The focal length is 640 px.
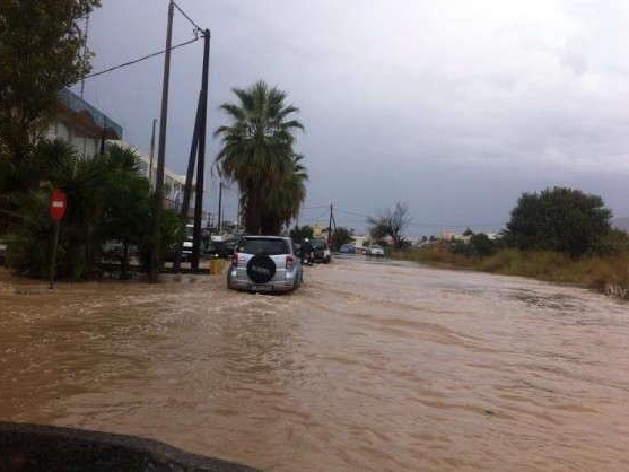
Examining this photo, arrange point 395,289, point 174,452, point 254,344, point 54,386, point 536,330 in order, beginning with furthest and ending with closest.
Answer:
point 395,289, point 536,330, point 254,344, point 54,386, point 174,452

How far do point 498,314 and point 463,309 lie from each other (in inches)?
36.7

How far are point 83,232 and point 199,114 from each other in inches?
321

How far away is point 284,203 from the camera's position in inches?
1706

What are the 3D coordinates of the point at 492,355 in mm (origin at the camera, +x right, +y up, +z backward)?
(2725, -1820, -9881)

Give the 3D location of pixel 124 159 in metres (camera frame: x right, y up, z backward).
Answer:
(-5.32, 2.14, -17.99)

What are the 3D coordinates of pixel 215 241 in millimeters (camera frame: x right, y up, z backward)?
(-5438, -278, -35181)

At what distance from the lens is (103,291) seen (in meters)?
14.3

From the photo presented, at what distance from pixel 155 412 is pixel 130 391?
0.75 metres

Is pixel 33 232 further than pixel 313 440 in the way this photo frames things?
Yes

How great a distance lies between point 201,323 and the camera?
10.9 meters

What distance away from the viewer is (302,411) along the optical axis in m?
6.00

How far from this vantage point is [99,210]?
1553cm

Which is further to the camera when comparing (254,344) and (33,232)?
(33,232)

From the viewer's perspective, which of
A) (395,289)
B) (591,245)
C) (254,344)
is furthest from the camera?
(591,245)

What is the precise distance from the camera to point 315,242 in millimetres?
41755

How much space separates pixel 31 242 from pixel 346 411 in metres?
11.5

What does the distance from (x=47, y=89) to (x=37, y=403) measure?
1289cm

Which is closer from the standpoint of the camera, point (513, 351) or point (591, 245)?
point (513, 351)

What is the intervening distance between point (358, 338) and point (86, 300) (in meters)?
5.61

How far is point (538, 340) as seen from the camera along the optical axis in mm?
11946

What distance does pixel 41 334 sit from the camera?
8818 millimetres

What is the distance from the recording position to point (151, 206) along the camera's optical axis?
17163 mm
